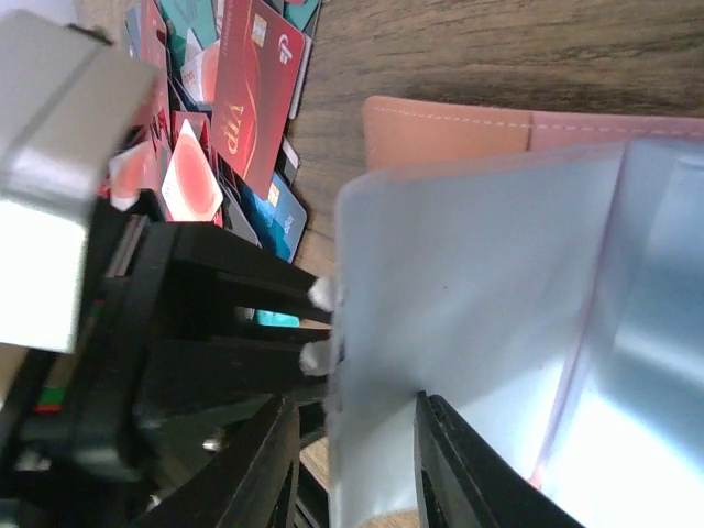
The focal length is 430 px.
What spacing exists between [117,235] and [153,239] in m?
0.01

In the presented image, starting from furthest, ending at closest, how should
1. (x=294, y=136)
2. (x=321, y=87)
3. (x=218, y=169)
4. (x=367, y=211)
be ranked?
(x=218, y=169) > (x=294, y=136) > (x=321, y=87) > (x=367, y=211)

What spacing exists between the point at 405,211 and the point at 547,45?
54mm

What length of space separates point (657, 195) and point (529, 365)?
48mm

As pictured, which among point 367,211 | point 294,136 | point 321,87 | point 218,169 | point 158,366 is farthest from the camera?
point 218,169

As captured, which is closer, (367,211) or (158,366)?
(367,211)

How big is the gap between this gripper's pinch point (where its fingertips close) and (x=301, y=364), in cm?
2.2

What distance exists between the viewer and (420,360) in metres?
0.09

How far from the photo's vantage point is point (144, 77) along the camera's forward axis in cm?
7.2

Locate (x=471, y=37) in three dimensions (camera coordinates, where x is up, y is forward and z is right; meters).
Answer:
(0.058, 0.109, 0.031)

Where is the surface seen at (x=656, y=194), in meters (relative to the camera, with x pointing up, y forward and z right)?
(0.013, 0.081, 0.058)

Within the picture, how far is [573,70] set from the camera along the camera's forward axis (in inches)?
3.60

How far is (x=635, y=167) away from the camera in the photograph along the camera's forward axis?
0.08 metres

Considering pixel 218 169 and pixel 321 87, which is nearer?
pixel 321 87

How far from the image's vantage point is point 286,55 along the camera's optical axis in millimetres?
172

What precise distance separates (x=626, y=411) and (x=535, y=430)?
0.03 metres

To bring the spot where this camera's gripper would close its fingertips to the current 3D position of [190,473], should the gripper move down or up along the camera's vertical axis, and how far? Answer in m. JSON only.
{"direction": "down", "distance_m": 0.022}

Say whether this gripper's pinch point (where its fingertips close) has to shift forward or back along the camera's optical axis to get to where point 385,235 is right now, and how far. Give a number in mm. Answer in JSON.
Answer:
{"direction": "back", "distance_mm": 17}

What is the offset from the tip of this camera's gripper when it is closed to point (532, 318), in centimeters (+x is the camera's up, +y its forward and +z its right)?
(2.2, 0.4, 4.1)

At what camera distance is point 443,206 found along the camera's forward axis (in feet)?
0.26

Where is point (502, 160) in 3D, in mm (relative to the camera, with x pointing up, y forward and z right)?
(19, 80, 28)

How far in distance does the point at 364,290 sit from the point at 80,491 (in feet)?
0.26

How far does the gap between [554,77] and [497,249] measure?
43 mm

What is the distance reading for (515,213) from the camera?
3.27 inches

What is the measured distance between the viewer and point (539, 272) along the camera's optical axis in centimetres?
9.2

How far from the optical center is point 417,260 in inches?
3.23

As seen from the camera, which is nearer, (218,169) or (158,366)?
(158,366)
